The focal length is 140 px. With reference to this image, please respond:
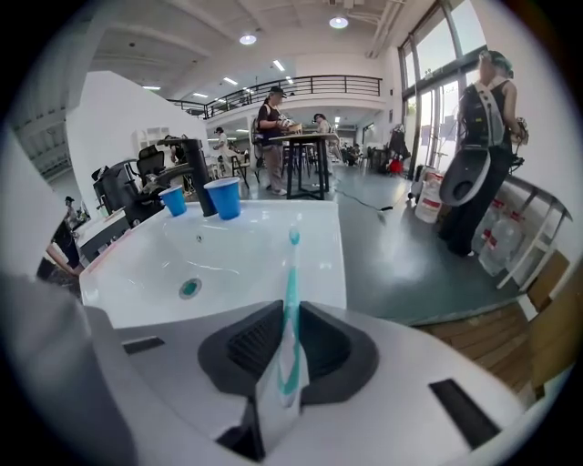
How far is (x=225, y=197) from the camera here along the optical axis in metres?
0.251

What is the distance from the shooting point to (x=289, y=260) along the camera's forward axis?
160 mm

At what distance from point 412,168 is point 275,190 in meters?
3.492

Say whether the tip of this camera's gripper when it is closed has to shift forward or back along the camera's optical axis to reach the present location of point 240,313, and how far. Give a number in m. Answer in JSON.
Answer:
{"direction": "back", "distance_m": 0.026}

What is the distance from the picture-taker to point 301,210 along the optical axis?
0.279 metres

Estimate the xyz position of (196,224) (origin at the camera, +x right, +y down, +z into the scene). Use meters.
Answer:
(-0.234, -0.020, 0.287)

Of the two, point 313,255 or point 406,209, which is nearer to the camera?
point 313,255

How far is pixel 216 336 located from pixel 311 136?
58.27 inches

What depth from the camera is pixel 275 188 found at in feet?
6.317

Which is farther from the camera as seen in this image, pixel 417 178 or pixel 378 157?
pixel 378 157

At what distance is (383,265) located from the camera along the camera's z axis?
2.529 ft

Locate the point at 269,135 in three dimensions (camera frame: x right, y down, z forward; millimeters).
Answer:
(-319, -1260, 1529)

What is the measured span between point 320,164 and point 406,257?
1.212m

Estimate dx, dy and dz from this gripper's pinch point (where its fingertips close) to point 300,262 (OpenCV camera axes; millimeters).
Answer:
(14, -18, 51)

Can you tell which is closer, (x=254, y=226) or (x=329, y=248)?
(x=329, y=248)

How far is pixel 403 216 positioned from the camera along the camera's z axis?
1277 millimetres

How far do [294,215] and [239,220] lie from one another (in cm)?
11.7

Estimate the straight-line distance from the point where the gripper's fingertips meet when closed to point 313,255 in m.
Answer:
0.078

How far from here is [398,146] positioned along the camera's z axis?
2.675m

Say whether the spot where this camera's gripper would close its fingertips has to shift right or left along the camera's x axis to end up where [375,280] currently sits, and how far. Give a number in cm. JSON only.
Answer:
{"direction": "right", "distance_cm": 47.1}

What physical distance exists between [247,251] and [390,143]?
4654mm

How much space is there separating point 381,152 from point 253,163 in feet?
13.026

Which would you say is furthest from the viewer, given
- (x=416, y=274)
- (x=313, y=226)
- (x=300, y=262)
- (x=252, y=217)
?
(x=416, y=274)

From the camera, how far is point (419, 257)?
30.21 inches

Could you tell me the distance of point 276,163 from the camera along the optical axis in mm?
1790

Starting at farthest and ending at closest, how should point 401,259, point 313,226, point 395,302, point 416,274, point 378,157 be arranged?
point 378,157 → point 401,259 → point 416,274 → point 395,302 → point 313,226

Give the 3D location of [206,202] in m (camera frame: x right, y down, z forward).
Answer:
(-0.209, -0.073, 0.290)
